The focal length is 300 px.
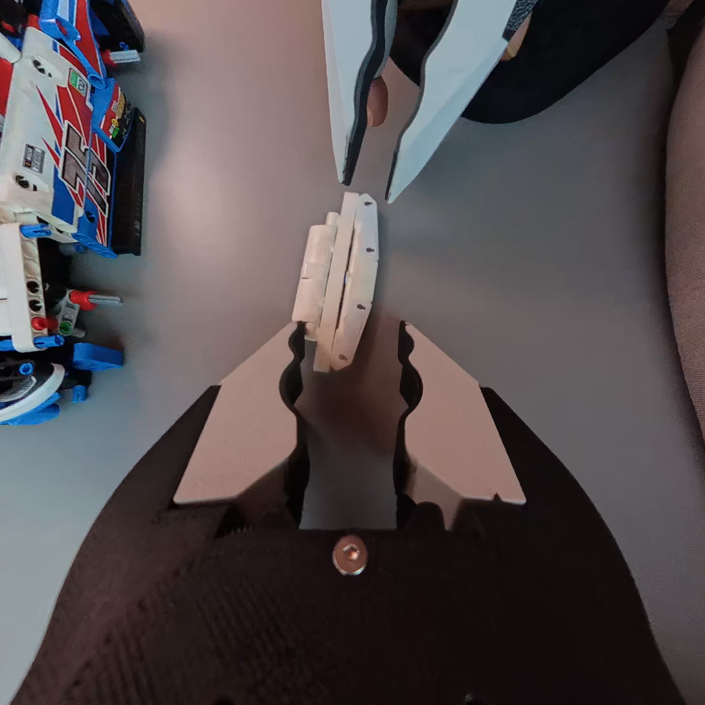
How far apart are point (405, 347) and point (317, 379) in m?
0.05

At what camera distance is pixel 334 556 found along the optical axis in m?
0.05

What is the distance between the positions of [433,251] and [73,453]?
21.3cm

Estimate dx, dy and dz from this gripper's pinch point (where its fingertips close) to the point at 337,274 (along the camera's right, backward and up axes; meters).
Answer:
(-0.008, -0.006, 0.027)

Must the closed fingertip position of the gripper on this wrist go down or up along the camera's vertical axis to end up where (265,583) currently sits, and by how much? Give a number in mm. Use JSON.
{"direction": "down", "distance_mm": 51}

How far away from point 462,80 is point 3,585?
0.943ft

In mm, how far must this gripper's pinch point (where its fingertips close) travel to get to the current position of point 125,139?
177

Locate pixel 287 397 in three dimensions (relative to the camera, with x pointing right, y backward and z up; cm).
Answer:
(-2.1, -9.5, -1.5)

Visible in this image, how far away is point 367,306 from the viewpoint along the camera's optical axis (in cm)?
15.4

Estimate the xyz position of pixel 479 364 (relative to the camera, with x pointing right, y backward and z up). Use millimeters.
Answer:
(65, -152, -6)

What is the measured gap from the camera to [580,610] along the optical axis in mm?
47

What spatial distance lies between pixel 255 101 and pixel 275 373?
195 millimetres

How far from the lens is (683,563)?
0.427 feet

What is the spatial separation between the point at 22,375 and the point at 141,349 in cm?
4.5

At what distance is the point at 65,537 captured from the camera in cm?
13.9

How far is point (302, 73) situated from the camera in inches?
7.61

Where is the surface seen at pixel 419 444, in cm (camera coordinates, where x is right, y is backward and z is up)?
(1.7, -7.4, -2.3)

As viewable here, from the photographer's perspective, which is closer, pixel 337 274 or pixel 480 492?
pixel 480 492

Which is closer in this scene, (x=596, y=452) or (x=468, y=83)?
(x=468, y=83)

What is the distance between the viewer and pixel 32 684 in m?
0.04

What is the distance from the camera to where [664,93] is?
18.2 cm

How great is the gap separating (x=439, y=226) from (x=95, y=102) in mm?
201

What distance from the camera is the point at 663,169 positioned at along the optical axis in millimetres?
171

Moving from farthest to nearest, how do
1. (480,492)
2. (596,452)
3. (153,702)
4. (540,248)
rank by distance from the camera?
(540,248) > (596,452) > (480,492) > (153,702)

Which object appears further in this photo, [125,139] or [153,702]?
[125,139]

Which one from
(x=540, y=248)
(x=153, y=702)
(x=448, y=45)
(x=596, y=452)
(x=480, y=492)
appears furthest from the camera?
(x=540, y=248)

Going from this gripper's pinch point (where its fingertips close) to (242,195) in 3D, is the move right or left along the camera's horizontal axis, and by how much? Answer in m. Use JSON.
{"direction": "left", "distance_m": 0.065}
